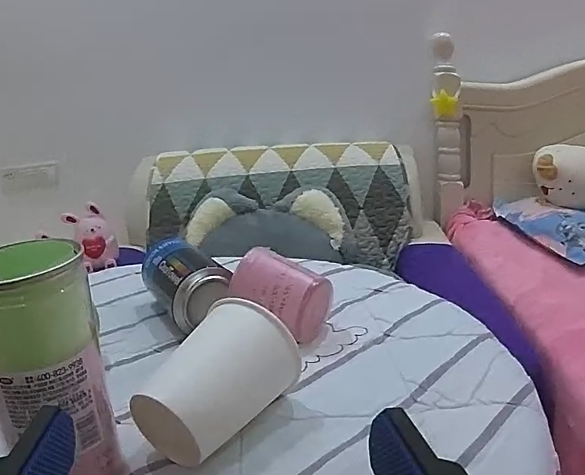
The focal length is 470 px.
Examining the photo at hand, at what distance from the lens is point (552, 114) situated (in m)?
1.19

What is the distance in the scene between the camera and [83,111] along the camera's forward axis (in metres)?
1.31

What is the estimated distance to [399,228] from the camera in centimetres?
112.0

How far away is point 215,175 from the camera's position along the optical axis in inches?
46.62

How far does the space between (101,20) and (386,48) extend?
2.675 ft

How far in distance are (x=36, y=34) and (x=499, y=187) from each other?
4.744 ft

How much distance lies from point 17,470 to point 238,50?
4.256ft

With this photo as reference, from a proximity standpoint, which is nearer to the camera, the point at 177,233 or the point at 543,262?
the point at 543,262

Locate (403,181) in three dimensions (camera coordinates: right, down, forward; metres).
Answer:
(0.277, -0.140, 1.149)

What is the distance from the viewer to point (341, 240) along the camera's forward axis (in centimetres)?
105.2

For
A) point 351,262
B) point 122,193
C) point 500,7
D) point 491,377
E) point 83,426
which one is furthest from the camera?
point 122,193

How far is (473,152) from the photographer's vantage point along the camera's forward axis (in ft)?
4.10

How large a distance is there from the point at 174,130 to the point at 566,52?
3.906 feet

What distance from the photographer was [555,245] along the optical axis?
36.89 inches

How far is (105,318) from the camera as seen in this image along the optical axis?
1.407 feet

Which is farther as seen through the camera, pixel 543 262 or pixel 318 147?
pixel 318 147

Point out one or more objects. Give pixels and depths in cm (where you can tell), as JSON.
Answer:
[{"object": "pink cup", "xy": [283, 300]}, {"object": "white paper cup", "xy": [221, 384], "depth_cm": 23.4}, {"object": "dark blue can", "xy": [183, 280], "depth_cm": 37.4}]

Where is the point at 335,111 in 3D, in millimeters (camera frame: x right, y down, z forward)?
(124, -348, 1277)
